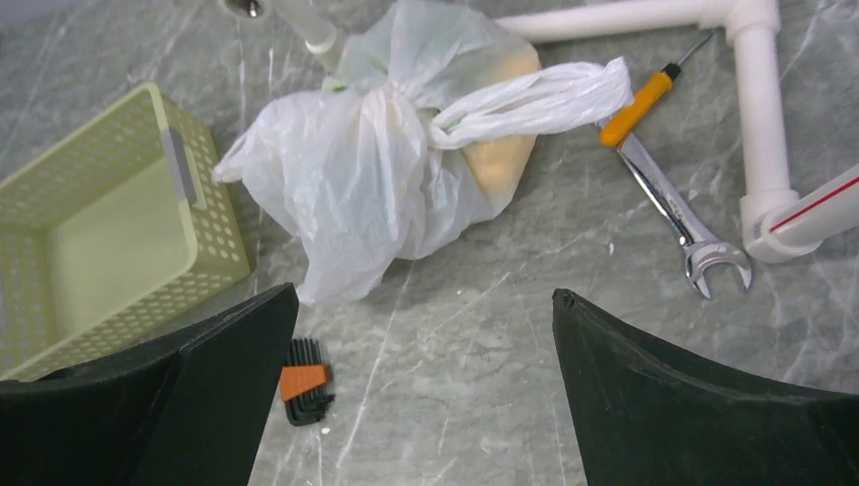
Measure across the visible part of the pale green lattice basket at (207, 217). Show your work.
Physical span ≈ 21.9 cm
Opposite edges: (44, 153), (152, 332)
Apparent span = √((152 - 44)² + (332 - 153)²) = 209 px
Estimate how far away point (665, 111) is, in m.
0.358
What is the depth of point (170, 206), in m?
0.495
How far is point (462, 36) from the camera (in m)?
0.310
